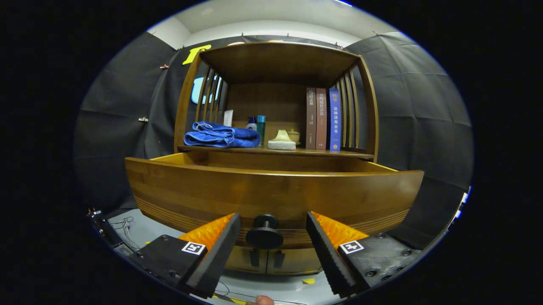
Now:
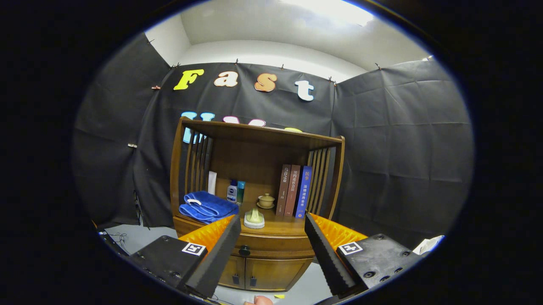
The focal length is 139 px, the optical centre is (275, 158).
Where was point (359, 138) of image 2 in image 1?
[376, 87]
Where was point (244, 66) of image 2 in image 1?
[250, 37]
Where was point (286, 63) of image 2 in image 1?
[290, 32]
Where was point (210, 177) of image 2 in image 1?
[225, 117]
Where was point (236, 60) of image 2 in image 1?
[242, 34]
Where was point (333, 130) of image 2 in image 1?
hidden
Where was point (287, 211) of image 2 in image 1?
[319, 142]
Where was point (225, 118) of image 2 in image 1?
hidden
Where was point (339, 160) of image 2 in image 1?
[363, 70]
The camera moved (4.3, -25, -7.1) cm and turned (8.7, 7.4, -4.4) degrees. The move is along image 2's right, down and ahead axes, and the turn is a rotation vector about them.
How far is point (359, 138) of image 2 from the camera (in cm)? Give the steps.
Same point in image 1: (376, 87)
Lens distortion: too large to triangulate
Estimated depth ≈ 92.5 cm
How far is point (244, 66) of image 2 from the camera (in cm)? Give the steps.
Same point in image 1: (250, 37)
Lens distortion: too large to triangulate
Estimated depth ≈ 112.6 cm
